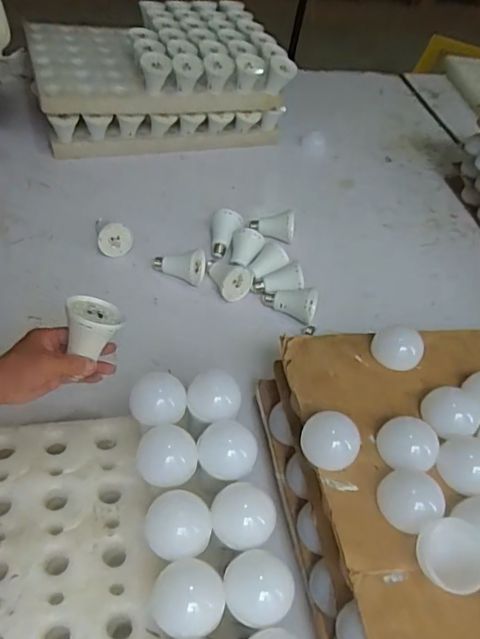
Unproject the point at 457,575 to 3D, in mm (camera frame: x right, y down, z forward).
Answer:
(201, 240, 483)

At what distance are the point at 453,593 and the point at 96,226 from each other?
819 mm

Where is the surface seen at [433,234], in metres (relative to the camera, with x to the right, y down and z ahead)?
(0.429, -0.188, 1.205)

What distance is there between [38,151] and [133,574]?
3.117ft

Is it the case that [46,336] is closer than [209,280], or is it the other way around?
[46,336]

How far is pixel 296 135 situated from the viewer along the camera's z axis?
1.339 meters

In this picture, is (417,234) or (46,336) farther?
(417,234)

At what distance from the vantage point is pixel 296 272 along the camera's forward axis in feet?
3.052

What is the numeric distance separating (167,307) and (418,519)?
0.550 meters

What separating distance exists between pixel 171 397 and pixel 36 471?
0.183 meters

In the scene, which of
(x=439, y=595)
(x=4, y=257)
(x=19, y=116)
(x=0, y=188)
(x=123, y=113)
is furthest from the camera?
(x=19, y=116)

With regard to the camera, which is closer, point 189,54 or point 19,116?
point 189,54

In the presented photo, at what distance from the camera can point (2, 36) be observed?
87.2 centimetres

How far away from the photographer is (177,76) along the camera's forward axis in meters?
1.156

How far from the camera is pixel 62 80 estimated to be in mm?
1123

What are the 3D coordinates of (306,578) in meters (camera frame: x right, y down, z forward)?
(0.076, 0.299, 0.582)

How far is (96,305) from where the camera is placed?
572 mm

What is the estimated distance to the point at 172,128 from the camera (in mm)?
1216

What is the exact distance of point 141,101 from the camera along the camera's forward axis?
3.803ft

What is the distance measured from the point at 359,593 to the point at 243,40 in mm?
1213

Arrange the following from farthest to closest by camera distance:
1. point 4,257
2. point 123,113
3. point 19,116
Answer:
1. point 19,116
2. point 123,113
3. point 4,257

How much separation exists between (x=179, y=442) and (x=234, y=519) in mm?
99

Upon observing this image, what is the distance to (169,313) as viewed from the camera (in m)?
0.913
